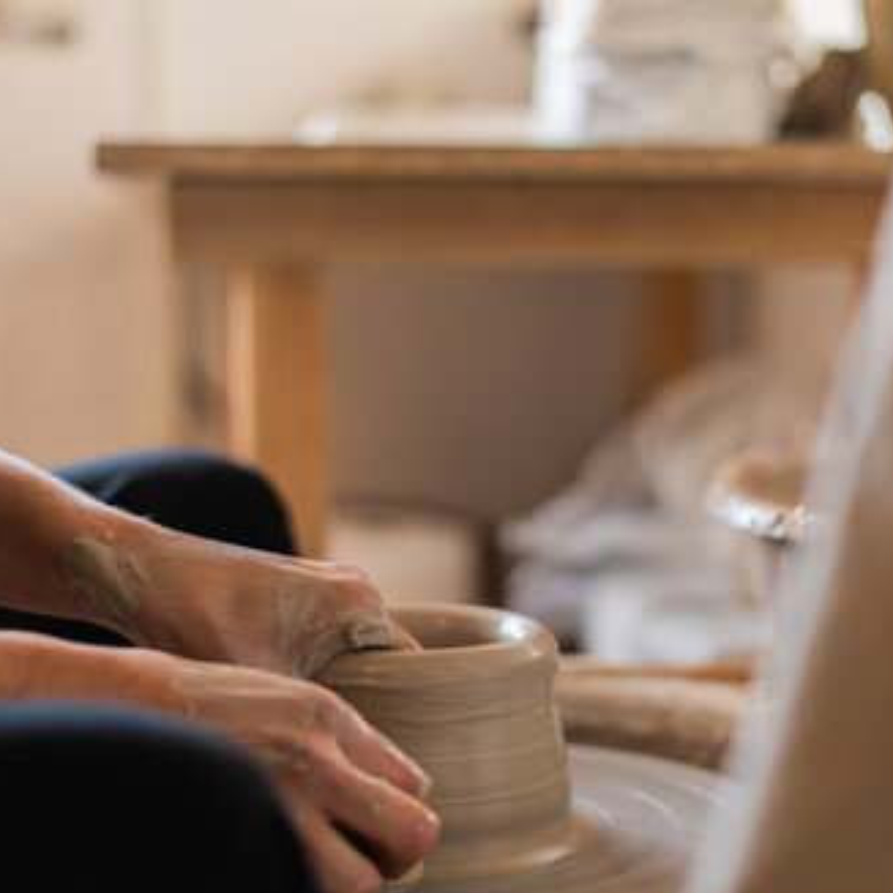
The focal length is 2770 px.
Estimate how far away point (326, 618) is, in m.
1.387
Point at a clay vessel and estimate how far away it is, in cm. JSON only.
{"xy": [473, 733], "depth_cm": 137.2}
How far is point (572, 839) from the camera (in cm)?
140.6
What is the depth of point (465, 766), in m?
1.373
